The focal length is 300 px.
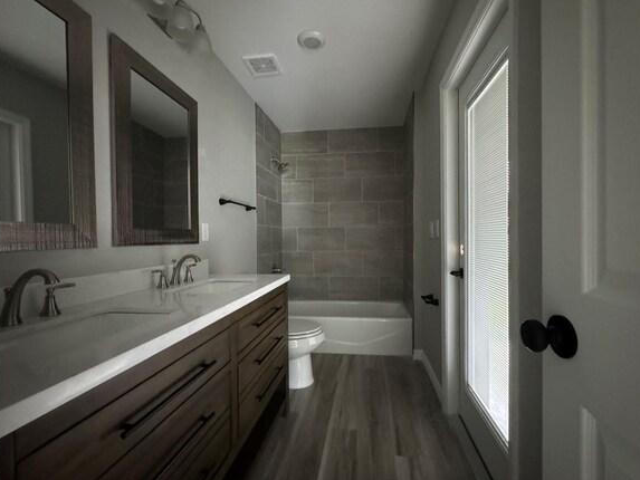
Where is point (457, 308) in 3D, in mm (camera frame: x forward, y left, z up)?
(1738, -818, -407)

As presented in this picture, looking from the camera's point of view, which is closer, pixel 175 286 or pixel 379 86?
pixel 175 286

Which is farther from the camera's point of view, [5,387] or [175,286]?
[175,286]

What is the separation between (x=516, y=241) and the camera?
83 cm

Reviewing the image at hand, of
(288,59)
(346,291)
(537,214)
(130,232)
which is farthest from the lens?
(346,291)

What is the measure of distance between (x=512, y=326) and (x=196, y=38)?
186 centimetres

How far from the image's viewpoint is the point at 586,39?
0.48 meters

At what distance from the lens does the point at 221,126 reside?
2.17m

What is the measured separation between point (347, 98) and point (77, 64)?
6.81 feet

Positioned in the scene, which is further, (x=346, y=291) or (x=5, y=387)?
(x=346, y=291)

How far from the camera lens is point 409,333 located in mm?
2722

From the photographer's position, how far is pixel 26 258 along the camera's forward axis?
96cm

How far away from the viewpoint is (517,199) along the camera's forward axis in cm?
82

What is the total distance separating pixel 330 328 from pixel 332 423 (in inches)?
43.3

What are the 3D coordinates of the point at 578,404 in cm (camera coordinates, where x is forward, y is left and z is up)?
(51, -46, -29)

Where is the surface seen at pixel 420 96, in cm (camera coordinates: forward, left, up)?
(250, -86, 121)

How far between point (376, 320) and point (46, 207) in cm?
240

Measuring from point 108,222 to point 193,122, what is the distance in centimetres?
85

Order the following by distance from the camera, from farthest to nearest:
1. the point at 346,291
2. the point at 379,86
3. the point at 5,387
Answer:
the point at 346,291 > the point at 379,86 > the point at 5,387

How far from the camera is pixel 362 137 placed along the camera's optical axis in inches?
137

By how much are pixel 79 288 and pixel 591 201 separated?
1.47 metres

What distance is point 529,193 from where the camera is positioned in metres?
0.81

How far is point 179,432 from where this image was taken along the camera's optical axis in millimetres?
805
